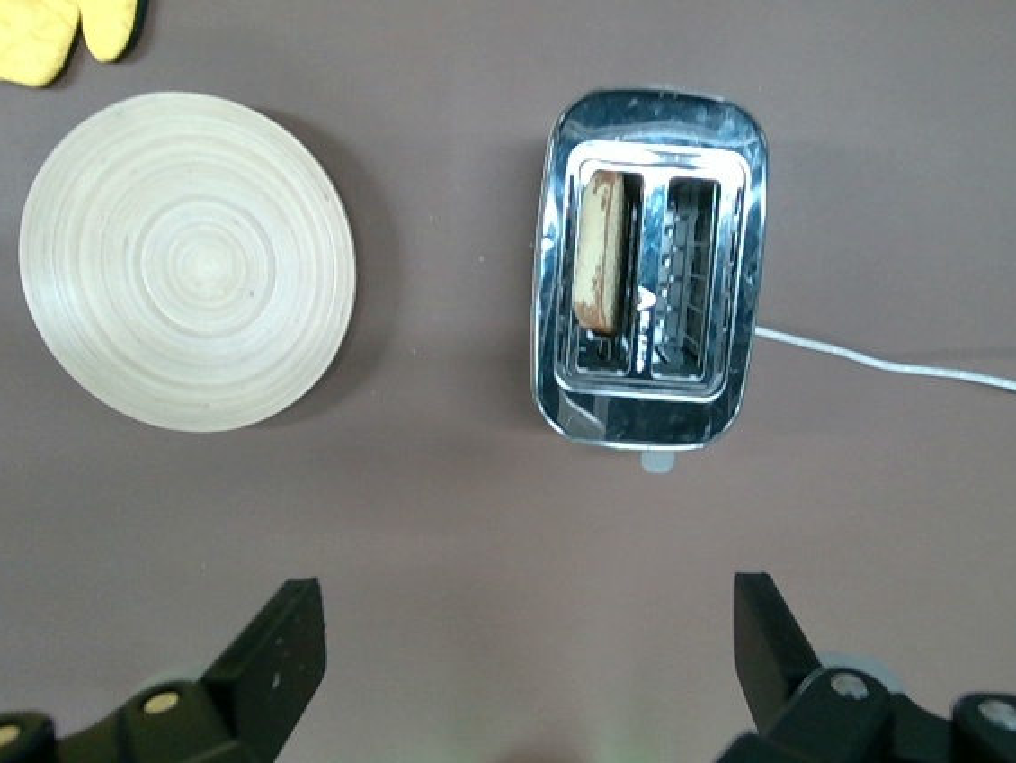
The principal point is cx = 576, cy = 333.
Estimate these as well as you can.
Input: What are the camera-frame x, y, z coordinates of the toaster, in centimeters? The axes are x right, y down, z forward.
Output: 5.3, -9.7, 47.4
